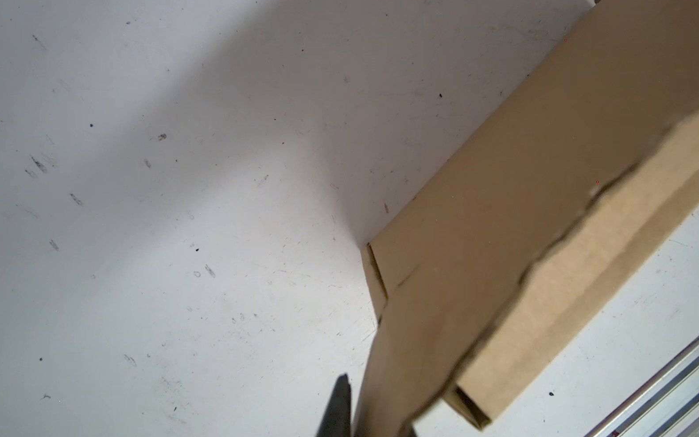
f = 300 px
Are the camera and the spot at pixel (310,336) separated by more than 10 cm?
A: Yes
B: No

A

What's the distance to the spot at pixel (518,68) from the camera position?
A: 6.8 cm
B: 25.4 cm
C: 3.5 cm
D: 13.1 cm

B

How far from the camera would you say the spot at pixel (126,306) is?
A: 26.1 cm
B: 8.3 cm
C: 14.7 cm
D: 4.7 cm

A

